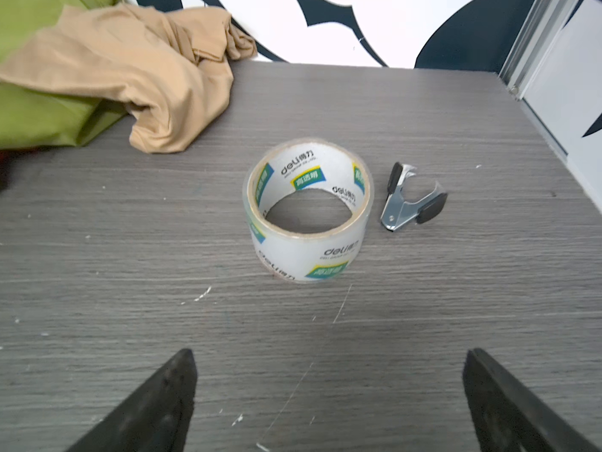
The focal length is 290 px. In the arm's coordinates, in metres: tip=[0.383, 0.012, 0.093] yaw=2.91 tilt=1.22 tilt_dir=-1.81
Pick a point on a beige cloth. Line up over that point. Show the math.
Beige cloth: pixel (119, 72)
Going straight down, the gripper lands at: (326, 409)
Gap right in the picture ≈ -0.174 m
Gap up in the picture ≈ 0.205 m
Picture right, in the arm's axes = (cos(yaw), sin(yaw)) = (cos(2.91), sin(2.91)) = (-0.973, 0.230)
Picture up, in the arm's axes = (-sin(yaw), cos(yaw)) = (-0.230, -0.973)
Move = gap right × picture right + gap up × picture up = -0.174 × (-0.973, 0.230) + 0.205 × (-0.230, -0.973) = (0.122, -0.239) m
Target = tip + move = (0.383, 0.012) + (0.122, -0.239) = (0.505, -0.227) m
Distance to move = √(0.122² + (-0.239)²) = 0.268 m
Lined up before the move (within 0.02 m)? 0.268 ≥ 0.02, so no
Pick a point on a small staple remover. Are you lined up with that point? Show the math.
Small staple remover: pixel (397, 211)
Going straight down, the gripper lands at: (326, 409)
Gap right in the picture ≈ 0.054 m
Gap up in the picture ≈ 0.120 m
Picture right, in the arm's axes = (cos(yaw), sin(yaw)) = (cos(2.91), sin(2.91)) = (-0.973, 0.230)
Picture up, in the arm's axes = (-sin(yaw), cos(yaw)) = (-0.230, -0.973)
Move = gap right × picture right + gap up × picture up = 0.054 × (-0.973, 0.230) + 0.120 × (-0.230, -0.973) = (-0.080, -0.104) m
Target = tip + move = (0.383, 0.012) + (-0.080, -0.104) = (0.303, -0.092) m
Distance to move = √((-0.080)² + (-0.104)²) = 0.131 m
Lined up (within 0.02 m)? 0.131 ≥ 0.02, so no
